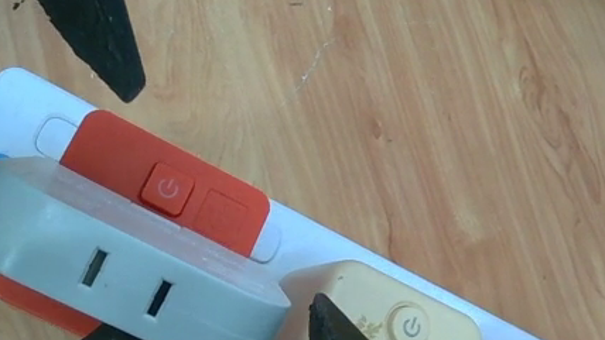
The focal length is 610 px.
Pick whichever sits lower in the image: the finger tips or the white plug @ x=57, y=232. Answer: The finger tips
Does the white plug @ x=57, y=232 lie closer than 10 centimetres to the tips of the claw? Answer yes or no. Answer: Yes
